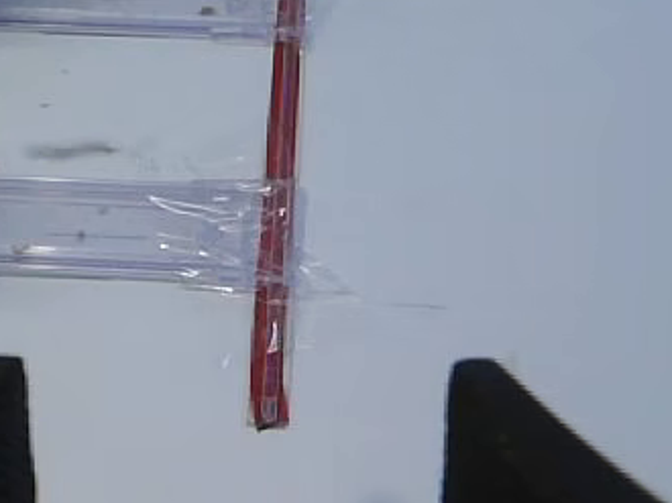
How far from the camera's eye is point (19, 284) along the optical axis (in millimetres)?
320

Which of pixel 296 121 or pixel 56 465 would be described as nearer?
pixel 56 465

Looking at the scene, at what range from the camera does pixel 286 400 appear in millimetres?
306

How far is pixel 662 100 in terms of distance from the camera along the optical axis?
37.4 centimetres

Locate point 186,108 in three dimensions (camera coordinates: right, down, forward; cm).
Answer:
(-5.5, -5.2, 36.1)

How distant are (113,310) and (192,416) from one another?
44 millimetres

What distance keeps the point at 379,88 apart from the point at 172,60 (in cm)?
8.0

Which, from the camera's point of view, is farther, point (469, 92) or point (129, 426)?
point (469, 92)

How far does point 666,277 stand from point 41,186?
0.211m

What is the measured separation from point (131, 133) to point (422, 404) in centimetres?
26.8

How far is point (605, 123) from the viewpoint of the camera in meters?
0.367

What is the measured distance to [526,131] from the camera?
0.363m

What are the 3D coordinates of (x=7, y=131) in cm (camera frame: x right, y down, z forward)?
(-12.0, -4.3, 35.1)

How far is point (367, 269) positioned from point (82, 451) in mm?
235

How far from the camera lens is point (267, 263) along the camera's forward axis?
0.329 metres

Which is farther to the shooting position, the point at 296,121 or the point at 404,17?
the point at 404,17

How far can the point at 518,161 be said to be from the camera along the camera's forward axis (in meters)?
0.356

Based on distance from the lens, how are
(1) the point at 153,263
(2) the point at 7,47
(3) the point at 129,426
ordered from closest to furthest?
(3) the point at 129,426 < (1) the point at 153,263 < (2) the point at 7,47

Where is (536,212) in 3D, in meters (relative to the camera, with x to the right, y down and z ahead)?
(0.067, -0.014, 0.345)

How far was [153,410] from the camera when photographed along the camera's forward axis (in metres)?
0.301

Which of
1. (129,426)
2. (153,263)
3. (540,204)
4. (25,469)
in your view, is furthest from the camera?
(540,204)

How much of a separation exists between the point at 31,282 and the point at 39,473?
0.796 feet

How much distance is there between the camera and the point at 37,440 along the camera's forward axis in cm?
9.5
